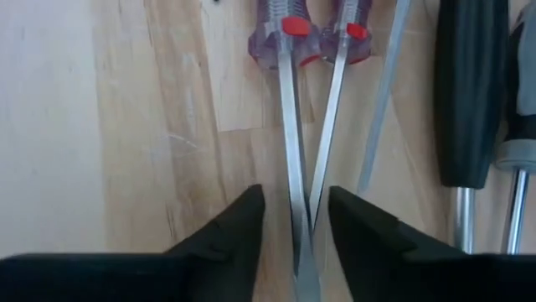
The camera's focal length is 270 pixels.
end effector to the thin silver shaft at pixel (x=520, y=184) axial: 0.016 metres
gripper lateral delta to the thin silver shaft at pixel (x=520, y=184): 0.105 metres right
